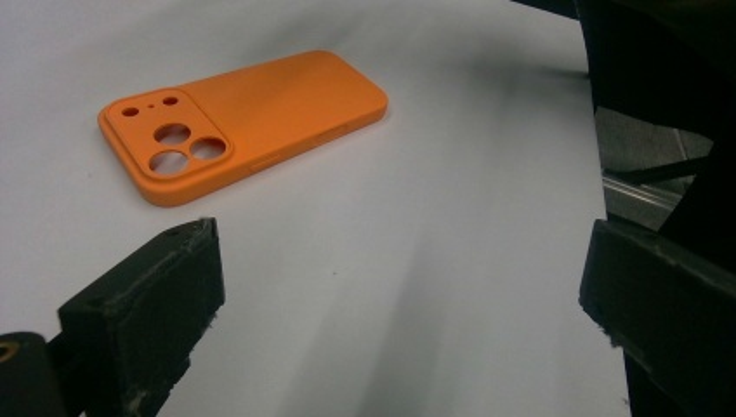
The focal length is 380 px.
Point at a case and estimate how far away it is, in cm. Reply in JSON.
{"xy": [252, 122], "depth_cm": 20.5}
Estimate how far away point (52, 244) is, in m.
0.155
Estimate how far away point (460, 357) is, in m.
0.155
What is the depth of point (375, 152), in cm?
22.5
